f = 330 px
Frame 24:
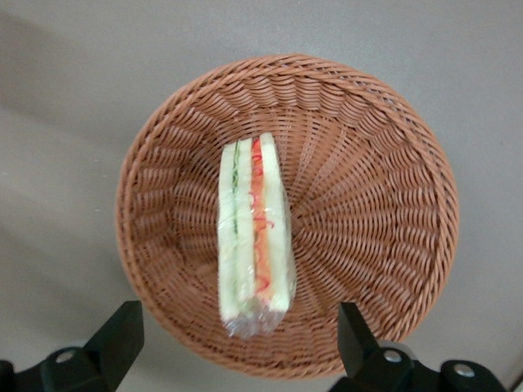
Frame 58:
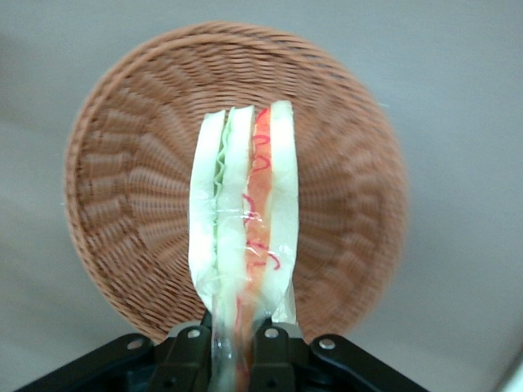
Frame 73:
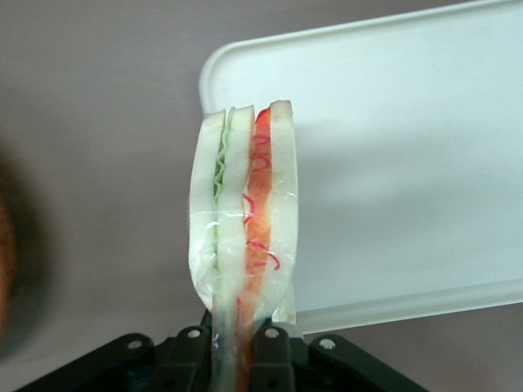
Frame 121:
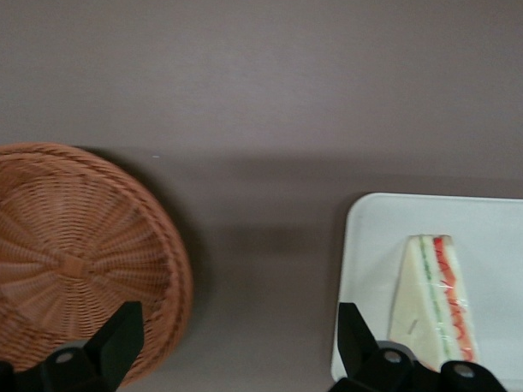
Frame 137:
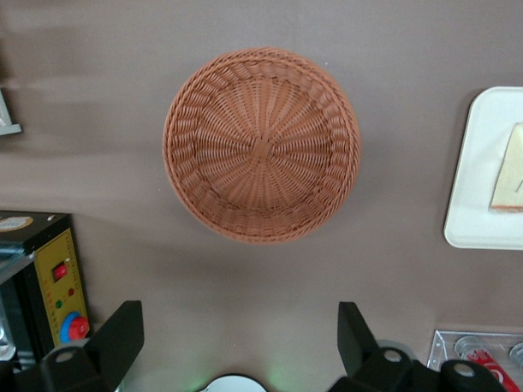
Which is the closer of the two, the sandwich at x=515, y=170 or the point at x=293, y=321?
The sandwich at x=515, y=170 is in front.

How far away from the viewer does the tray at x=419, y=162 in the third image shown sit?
Its depth is about 28.5 centimeters.

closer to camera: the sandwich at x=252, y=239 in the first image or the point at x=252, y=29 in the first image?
The sandwich at x=252, y=239 in the first image is nearer.

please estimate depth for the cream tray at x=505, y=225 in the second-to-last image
The depth is 37.9 centimeters.

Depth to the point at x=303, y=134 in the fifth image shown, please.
The point at x=303, y=134 in the fifth image shown sits about 51.9 centimeters away.

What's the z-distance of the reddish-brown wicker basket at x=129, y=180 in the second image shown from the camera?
33.1 centimeters.

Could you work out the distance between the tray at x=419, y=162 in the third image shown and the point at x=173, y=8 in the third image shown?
Around 23.8 centimeters, point to point.

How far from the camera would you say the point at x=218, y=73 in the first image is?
25.4 centimeters, roughly.

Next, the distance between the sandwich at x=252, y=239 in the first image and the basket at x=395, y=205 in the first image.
That's roughly 15.2 centimeters.

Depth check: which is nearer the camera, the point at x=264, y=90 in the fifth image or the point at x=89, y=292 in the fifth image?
The point at x=264, y=90 in the fifth image is in front.

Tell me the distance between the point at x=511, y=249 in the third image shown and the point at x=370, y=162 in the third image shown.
My estimate is 16.4 centimeters.

